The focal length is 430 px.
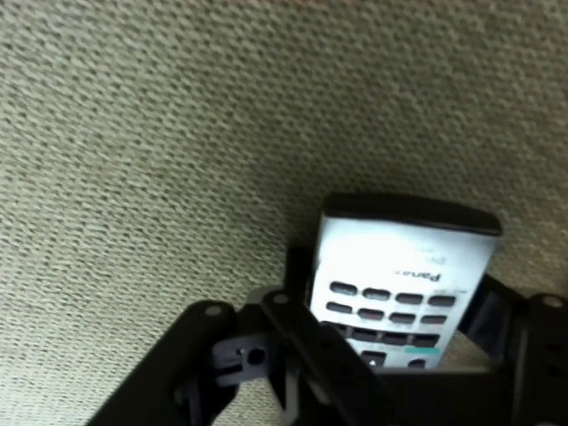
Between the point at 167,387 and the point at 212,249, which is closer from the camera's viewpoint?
the point at 167,387

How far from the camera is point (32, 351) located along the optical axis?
181 mm

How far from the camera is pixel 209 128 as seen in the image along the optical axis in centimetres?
13.8

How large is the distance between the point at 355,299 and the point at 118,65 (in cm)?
10.2

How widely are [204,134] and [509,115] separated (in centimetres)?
10.1

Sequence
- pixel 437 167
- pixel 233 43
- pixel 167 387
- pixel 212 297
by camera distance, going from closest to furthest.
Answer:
pixel 167 387
pixel 233 43
pixel 437 167
pixel 212 297

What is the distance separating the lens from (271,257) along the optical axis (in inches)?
6.51

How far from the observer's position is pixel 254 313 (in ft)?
0.41

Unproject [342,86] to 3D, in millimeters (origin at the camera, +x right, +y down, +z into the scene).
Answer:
(18, -39, 135)

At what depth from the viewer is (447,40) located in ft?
0.43

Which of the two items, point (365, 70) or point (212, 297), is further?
point (212, 297)

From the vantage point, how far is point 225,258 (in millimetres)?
164

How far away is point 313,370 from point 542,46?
0.12m

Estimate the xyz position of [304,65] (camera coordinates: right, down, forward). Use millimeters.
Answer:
(6, -44, 131)

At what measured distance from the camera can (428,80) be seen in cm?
13.6

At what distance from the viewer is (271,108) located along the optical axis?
0.447 ft
